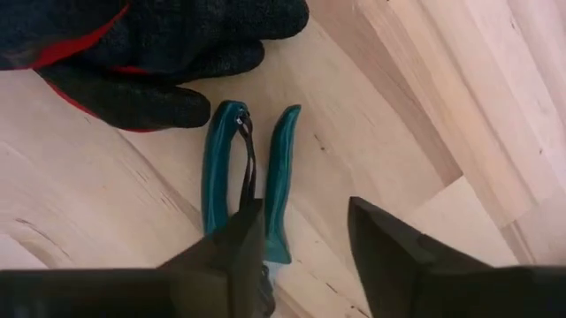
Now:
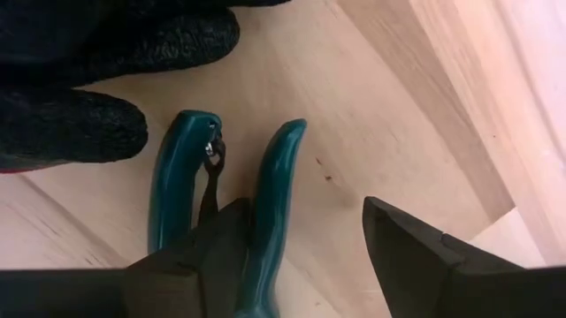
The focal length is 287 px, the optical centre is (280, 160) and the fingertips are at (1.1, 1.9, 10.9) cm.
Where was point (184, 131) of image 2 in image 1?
[225, 112]
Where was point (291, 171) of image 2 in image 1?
[291, 138]
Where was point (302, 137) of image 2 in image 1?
[298, 115]
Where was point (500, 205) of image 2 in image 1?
[451, 172]
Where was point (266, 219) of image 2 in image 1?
[275, 175]
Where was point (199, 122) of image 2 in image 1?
[233, 107]
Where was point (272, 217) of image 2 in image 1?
[278, 173]
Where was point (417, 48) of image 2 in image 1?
[380, 58]
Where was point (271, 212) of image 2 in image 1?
[278, 170]
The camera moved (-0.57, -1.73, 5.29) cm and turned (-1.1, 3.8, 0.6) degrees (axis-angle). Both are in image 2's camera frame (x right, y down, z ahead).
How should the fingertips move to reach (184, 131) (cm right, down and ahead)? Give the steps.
Same point in image 1: (225, 112)
Lens distortion: small
Without the rotation = (225, 112) rotated by (1.1, -3.8, -0.6) degrees = (204, 106)
Parallax in y = 106 − 131 = -25 px
Pixels from centre = 106 − 160 = -54 px
Depth = (focal length × move down − pixels from centre × move ahead) ÷ parallax = (287 × (-1.73) − (-54) × 5.29) ÷ (-25) = (-496.51 − (-285.66)) ÷ (-25) = -210.85 ÷ (-25) = 8.4 cm
Right of the camera = (x − centre x) × depth ÷ focal length = (184 − 280) × 8.4 ÷ 287 = -2.8 cm
Down from the camera = (y − centre y) × depth ÷ focal length = (131 − 160) × 8.4 ÷ 287 = -0.8 cm
From the fingertips = (right, down, depth) − fingertips = (-2.8, -0.8, 8.4) − (1.1, 1.9, 10.9) = (-3.9, -2.7, -2.5) cm
Is that point where the fingertips would close? no
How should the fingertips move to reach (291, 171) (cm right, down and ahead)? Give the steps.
Same point in image 1: (291, 138)
Lens distortion: small
Without the rotation = (291, 138) rotated by (1.1, -3.8, -0.6) degrees = (272, 132)
Parallax in y = 132 − 171 = -39 px
Pixels from centre = 132 − 160 = -28 px
Depth = (focal length × move down − pixels from centre × move ahead) ÷ parallax = (287 × (-1.73) − (-28) × 5.29) ÷ (-39) = (-496.51 − (-148.12)) ÷ (-39) = -348.39 ÷ (-39) = 8.9 cm
Right of the camera = (x − centre x) × depth ÷ focal length = (291 − 280) × 8.9 ÷ 287 = 0.3 cm
Down from the camera = (y − centre y) × depth ÷ focal length = (171 − 160) × 8.9 ÷ 287 = 0.3 cm
From the fingertips = (right, down, depth) − fingertips = (0.3, 0.3, 8.9) − (1.1, 1.9, 10.9) = (-0.8, -1.6, -2.0) cm
Is that point where the fingertips would close? no
